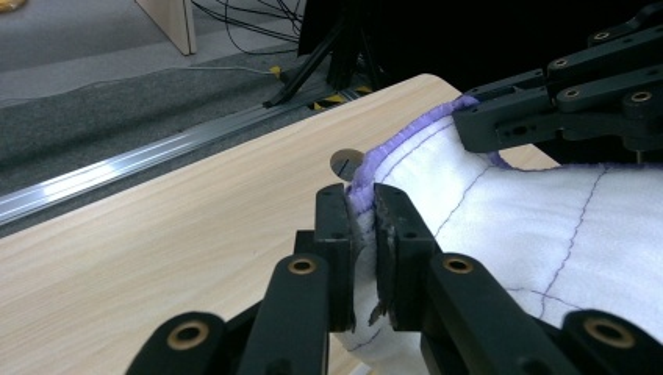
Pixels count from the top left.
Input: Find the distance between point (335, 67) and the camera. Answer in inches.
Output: It's 55.0 inches away.
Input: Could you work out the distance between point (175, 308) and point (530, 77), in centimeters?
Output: Best guess: 26.2 centimeters.
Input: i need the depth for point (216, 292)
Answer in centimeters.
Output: Point (216, 292) sits about 25.8 centimeters away.
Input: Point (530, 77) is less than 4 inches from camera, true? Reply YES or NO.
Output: NO
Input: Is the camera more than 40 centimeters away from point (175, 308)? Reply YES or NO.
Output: NO
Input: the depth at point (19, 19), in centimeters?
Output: Roughly 136.2 centimeters from the viewpoint.
